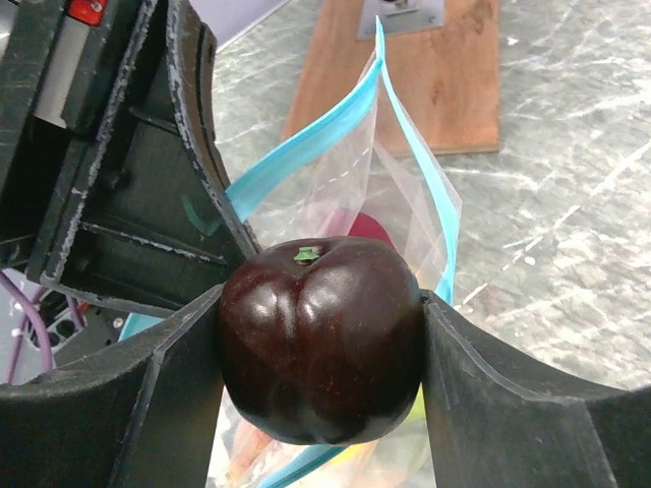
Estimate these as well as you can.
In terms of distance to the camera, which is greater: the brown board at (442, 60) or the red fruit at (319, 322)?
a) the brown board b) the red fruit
a

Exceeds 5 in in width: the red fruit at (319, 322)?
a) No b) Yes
a

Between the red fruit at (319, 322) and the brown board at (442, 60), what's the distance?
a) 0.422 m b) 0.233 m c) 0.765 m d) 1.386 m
a

